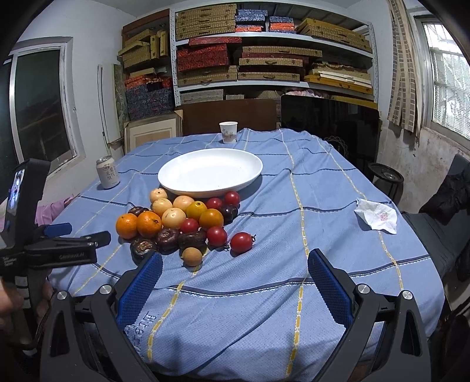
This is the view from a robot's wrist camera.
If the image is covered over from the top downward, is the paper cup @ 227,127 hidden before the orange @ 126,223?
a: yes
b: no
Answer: a
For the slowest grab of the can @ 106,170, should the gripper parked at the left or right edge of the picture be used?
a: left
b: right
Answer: b
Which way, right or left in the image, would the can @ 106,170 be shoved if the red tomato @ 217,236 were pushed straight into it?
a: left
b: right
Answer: a
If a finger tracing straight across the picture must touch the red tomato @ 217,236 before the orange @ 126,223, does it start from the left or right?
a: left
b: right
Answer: b
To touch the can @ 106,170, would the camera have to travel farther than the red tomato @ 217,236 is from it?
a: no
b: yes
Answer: b
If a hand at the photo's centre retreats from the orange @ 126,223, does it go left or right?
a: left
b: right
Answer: b
